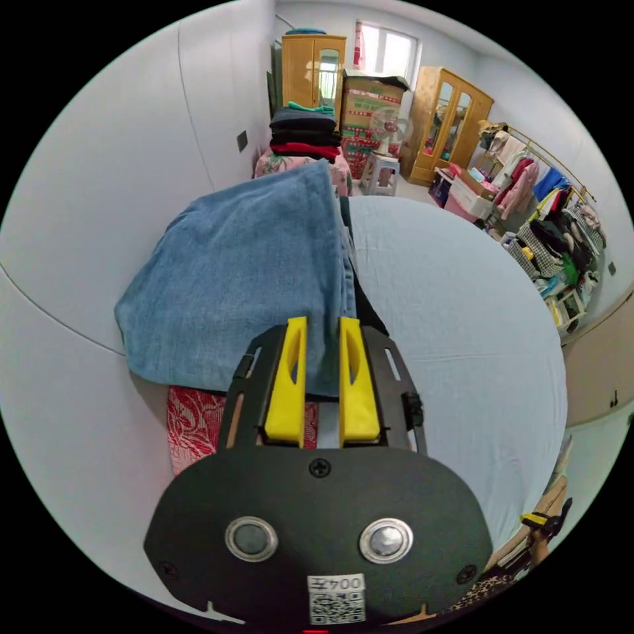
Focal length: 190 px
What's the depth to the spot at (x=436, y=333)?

36.3 cm

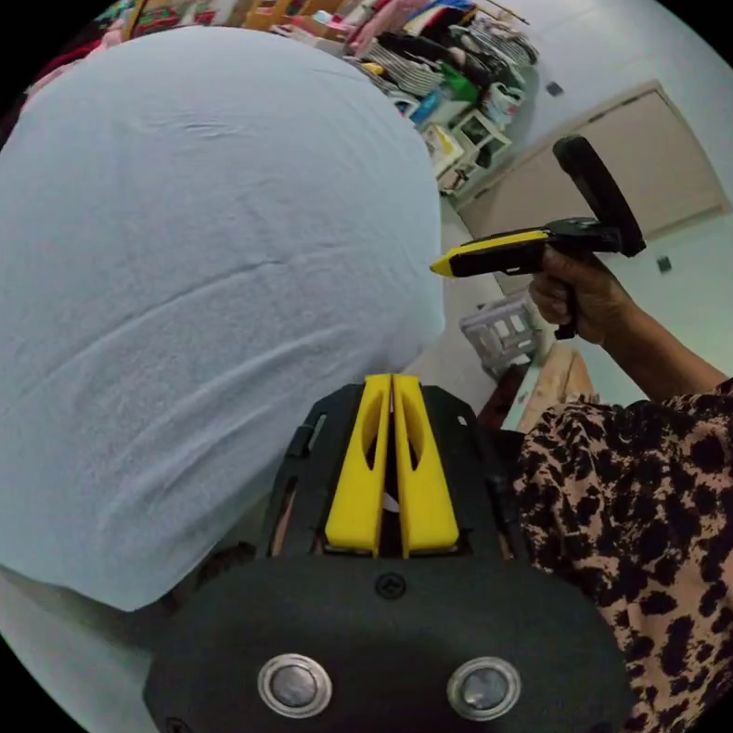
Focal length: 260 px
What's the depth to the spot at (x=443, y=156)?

140.9 cm

